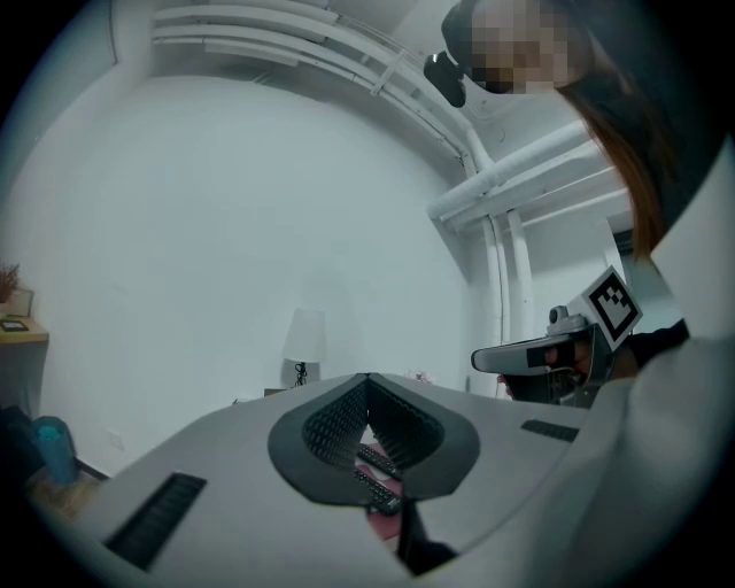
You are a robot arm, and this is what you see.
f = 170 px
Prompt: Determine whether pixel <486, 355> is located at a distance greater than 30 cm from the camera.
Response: no

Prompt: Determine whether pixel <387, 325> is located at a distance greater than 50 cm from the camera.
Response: yes

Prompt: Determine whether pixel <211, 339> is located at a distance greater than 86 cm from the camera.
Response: no

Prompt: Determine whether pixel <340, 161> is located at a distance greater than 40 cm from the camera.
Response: yes

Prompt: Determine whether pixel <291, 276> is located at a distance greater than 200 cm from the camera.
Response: no

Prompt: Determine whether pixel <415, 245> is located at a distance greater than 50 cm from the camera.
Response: yes

